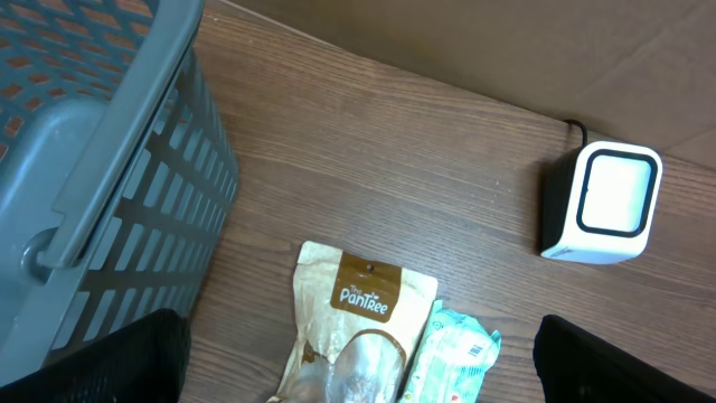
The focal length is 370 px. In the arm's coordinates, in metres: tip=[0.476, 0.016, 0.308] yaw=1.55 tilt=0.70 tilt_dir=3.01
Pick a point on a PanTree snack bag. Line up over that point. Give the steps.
PanTree snack bag: pixel (364, 298)
Where the gripper would land: (333, 302)
Gap right in the picture ≈ 0.031 m
Gap up in the picture ≈ 0.005 m
Picture right, in the arm's axes = (cos(yaw), sin(yaw)) = (cos(1.55), sin(1.55)) = (0.021, 1.000)
Picture up, in the arm's axes = (-sin(yaw), cos(yaw)) = (-1.000, 0.021)
Move = gap right · picture right + gap up · picture up = 0.031 · (0.021, 1.000) + 0.005 · (-1.000, 0.021) = (-0.004, 0.031) m
Target = tip + move = (0.476, 0.016) + (-0.004, 0.031) = (0.472, 0.047) m
Distance to move = √((-0.004)² + 0.031²) = 0.031 m
Lined up before moving (within 0.02 m)? 0.031 ≥ 0.02, so no
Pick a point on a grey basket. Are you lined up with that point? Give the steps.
Grey basket: pixel (120, 168)
Where the gripper would land: (333, 302)
Gap right in the picture ≈ -0.094 m
Gap up in the picture ≈ 0.059 m
Picture right, in the arm's axes = (cos(yaw), sin(yaw)) = (cos(1.55), sin(1.55)) = (0.021, 1.000)
Picture up, in the arm's axes = (-sin(yaw), cos(yaw)) = (-1.000, 0.021)
Move = gap right · picture right + gap up · picture up = -0.094 · (0.021, 1.000) + 0.059 · (-1.000, 0.021) = (-0.061, -0.093) m
Target = tip + move = (0.476, 0.016) + (-0.061, -0.093) = (0.415, -0.077) m
Distance to move = √((-0.061)² + (-0.093)²) = 0.111 m
Lined up (within 0.02 m)? 0.111 ≥ 0.02, so no
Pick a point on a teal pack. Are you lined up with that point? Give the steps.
Teal pack: pixel (459, 350)
Where the gripper would land: (333, 302)
Gap right in the picture ≈ 0.130 m
Gap up in the picture ≈ -0.048 m
Picture right, in the arm's axes = (cos(yaw), sin(yaw)) = (cos(1.55), sin(1.55)) = (0.021, 1.000)
Picture up, in the arm's axes = (-sin(yaw), cos(yaw)) = (-1.000, 0.021)
Move = gap right · picture right + gap up · picture up = 0.130 · (0.021, 1.000) + (-0.048) · (-1.000, 0.021) = (0.051, 0.129) m
Target = tip + move = (0.476, 0.016) + (0.051, 0.129) = (0.527, 0.145) m
Distance to move = √(0.051² + 0.129²) = 0.139 m
Lined up (within 0.02 m)? 0.139 ≥ 0.02, so no
